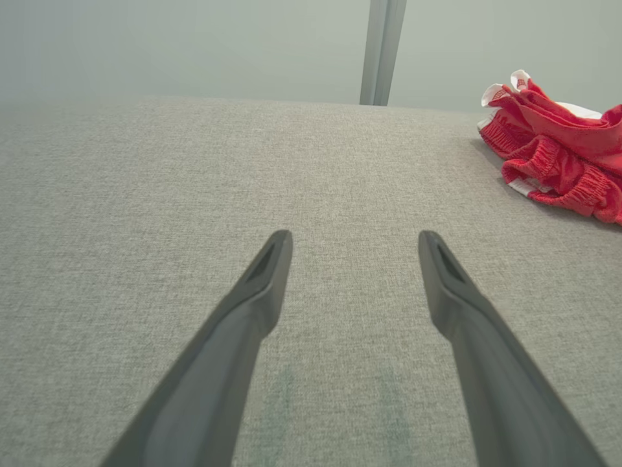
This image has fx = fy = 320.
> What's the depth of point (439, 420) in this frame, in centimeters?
13.7 cm
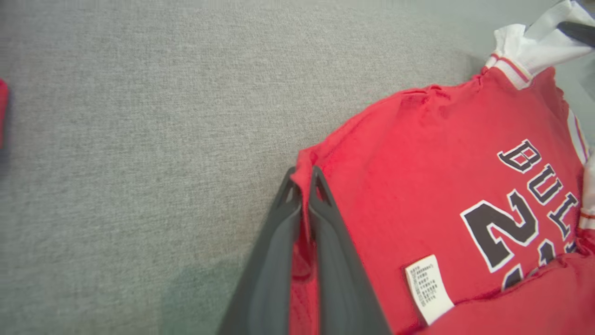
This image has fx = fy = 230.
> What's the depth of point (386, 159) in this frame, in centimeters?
16.7 cm
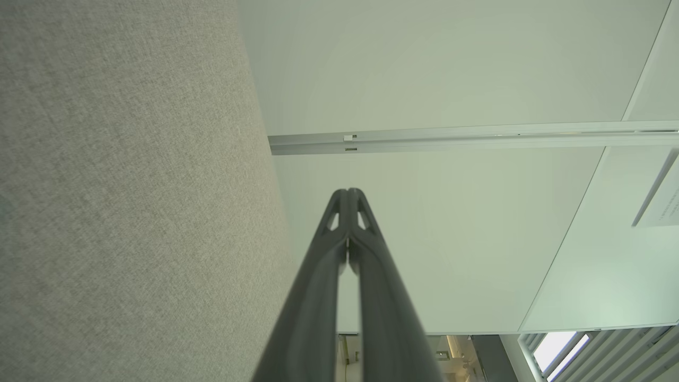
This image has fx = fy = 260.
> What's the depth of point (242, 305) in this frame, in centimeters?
28.9 cm
